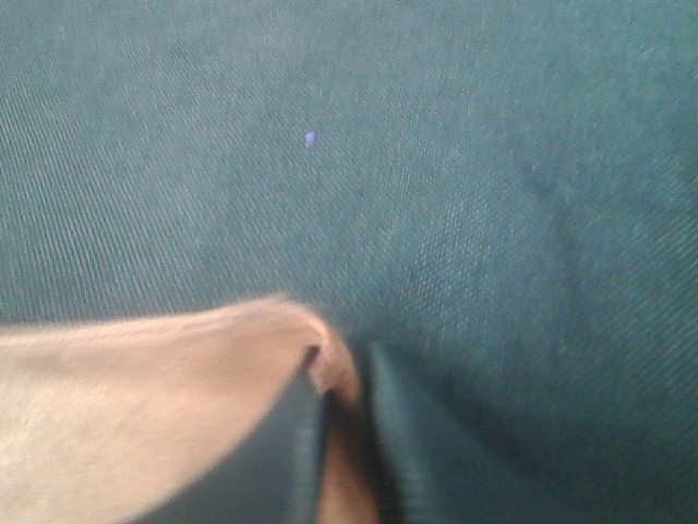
### depth from camera for point column 2, row 319
The distance between the lens and point column 2, row 319 is 15.0 cm.

### Please tell me the depth of point column 696, row 308 as seen from the camera.
From the lens, point column 696, row 308 is about 11.8 cm away.

### Based on this photo, what's the distance between point column 2, row 319 and point column 696, row 308?
The direct distance between point column 2, row 319 and point column 696, row 308 works out to 17.2 cm.

